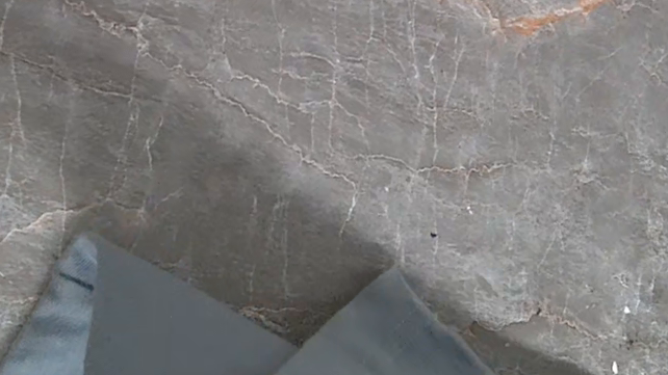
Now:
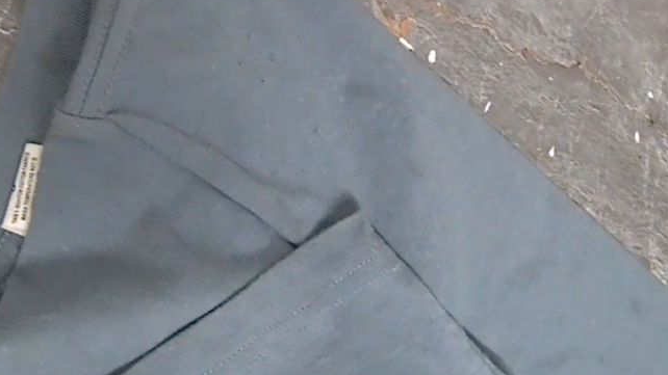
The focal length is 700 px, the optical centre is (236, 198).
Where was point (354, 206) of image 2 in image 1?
out of view
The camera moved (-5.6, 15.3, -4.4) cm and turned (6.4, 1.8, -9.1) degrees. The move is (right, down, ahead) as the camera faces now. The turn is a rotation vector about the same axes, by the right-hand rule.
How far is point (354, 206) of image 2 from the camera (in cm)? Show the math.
Match in image 1: out of view, so can't triangulate
Estimated depth ≈ 26.5 cm
